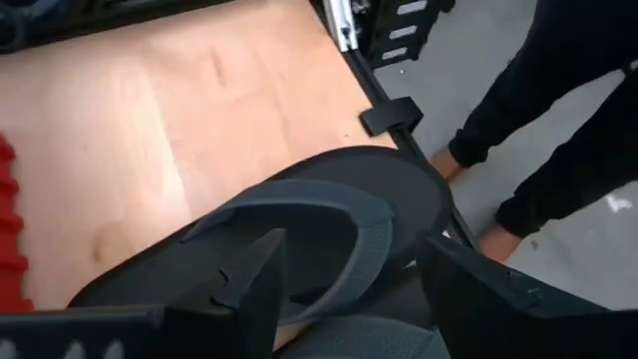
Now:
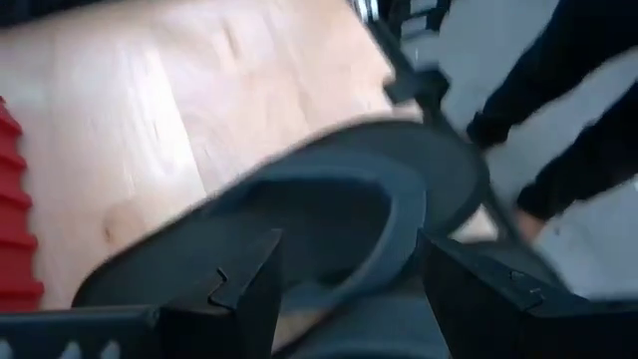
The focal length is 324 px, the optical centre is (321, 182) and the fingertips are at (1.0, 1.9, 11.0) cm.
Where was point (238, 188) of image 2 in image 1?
[222, 212]
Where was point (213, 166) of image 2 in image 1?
[199, 188]
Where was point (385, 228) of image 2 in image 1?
[353, 252]
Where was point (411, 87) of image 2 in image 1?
[385, 120]
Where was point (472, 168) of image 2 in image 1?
[437, 196]
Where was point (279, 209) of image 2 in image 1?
[259, 231]
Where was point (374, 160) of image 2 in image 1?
[347, 190]
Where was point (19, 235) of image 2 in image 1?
[9, 256]
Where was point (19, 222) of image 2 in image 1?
[10, 244]
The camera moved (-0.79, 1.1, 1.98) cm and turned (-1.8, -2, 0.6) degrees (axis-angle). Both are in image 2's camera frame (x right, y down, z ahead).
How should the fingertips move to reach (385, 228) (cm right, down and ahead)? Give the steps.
In image 1: (353, 252)
Lens distortion: small
Without the rotation = (353, 252) rotated by (1.8, 2, -0.6) degrees = (365, 241)
Disparity in x = 365 - 385 = -20 px
Pixels from centre = 365 - 321 = 44 px
Depth = (focal length * move right - pixels from centre * move ahead) / disparity = (324 * (-0.79) - 44 * 1.98) / (-20) = (-255.96 - 87.12) / (-20) = -343.08 / (-20) = 17.2 cm
Right of the camera = (x - centre x) * depth / focal length = (385 - 321) * 17.2 / 324 = 3.4 cm
Down from the camera = (y - centre y) * depth / focal length = (228 - 182) * 17.2 / 324 = 2.4 cm
Offset = (right, down, depth) - fingertips = (3.4, 2.4, 17.2) - (1.0, 1.9, 11.0) = (2.4, 0.5, 6.2) cm
Is that point where the fingertips would close? no
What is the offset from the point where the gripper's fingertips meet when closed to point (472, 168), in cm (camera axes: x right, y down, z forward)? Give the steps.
In image 1: (437, 196)
Lens distortion: small
Without the rotation = (437, 196) rotated by (1.8, 2, -0.6) degrees = (450, 185)
Disparity in x = 450 - 472 = -22 px
Pixels from centre = 450 - 321 = 129 px
Depth = (focal length * move right - pixels from centre * move ahead) / disparity = (324 * (-0.79) - 129 * 1.98) / (-22) = (-255.96 - 255.42) / (-22) = -511.38 / (-22) = 23.2 cm
Right of the camera = (x - centre x) * depth / focal length = (472 - 321) * 23.2 / 324 = 10.8 cm
Down from the camera = (y - centre y) * depth / focal length = (168 - 182) * 23.2 / 324 = -1.0 cm
Offset = (right, down, depth) - fingertips = (10.8, -1.0, 23.2) - (1.0, 1.9, 11.0) = (9.8, -2.9, 12.2) cm
Is that point where the fingertips would close? no
